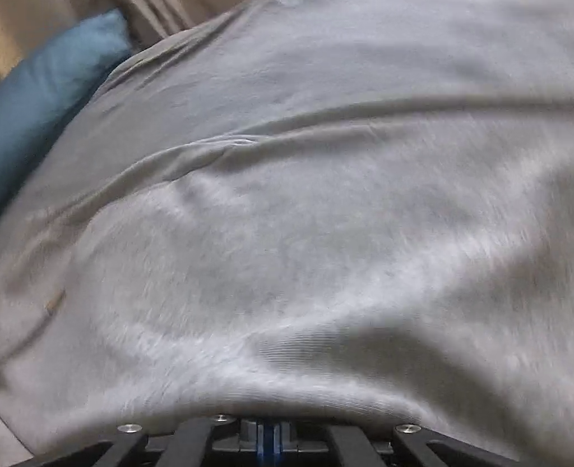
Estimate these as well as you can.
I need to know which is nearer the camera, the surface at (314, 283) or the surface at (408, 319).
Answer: surface at (408, 319)
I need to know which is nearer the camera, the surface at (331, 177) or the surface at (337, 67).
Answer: surface at (331, 177)
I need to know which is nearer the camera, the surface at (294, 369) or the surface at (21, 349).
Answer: surface at (294, 369)
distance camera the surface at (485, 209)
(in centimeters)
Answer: 16.3
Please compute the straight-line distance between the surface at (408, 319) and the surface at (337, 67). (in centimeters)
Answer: 24.8
